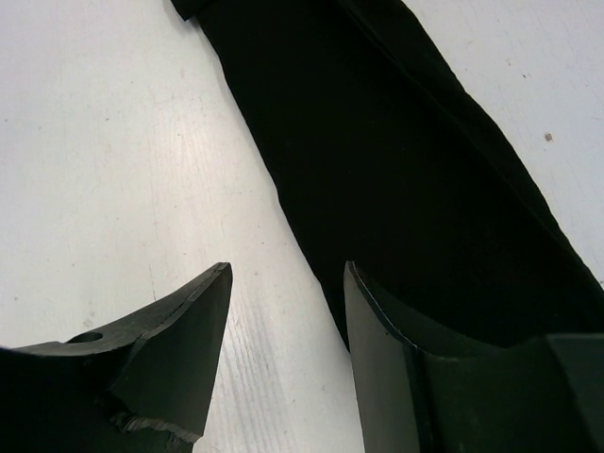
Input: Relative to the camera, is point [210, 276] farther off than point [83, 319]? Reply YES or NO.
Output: NO
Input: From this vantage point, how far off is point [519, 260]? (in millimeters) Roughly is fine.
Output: 253
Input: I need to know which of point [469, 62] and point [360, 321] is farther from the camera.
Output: point [469, 62]
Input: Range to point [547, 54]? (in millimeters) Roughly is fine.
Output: 297
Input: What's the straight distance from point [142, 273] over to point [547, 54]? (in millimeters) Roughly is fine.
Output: 371
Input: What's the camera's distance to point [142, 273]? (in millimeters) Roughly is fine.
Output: 291
